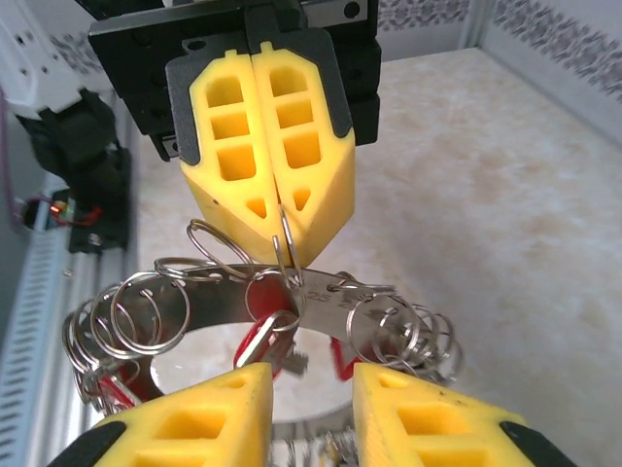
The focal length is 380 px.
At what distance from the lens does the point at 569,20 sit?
652mm

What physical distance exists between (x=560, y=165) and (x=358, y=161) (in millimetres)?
295

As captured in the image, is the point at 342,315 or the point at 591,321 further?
the point at 591,321

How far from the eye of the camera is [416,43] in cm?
83.8

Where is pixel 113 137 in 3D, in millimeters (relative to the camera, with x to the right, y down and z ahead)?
(-239, -121, 459)

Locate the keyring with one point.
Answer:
(213, 304)

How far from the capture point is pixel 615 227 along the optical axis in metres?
0.474

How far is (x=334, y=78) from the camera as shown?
11.5 cm

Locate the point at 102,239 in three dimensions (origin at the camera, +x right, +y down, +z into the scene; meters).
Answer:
(-0.255, 0.003, 0.464)

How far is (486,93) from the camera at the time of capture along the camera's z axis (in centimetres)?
69.0

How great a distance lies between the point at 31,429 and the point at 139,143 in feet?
1.385

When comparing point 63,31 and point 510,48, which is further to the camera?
point 510,48

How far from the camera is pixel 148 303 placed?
0.116 m

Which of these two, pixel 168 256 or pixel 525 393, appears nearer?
pixel 525 393

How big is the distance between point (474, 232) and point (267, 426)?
1.448ft

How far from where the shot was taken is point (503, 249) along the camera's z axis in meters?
0.454

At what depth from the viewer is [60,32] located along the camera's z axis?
63.5 cm

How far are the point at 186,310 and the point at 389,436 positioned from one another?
0.075 m
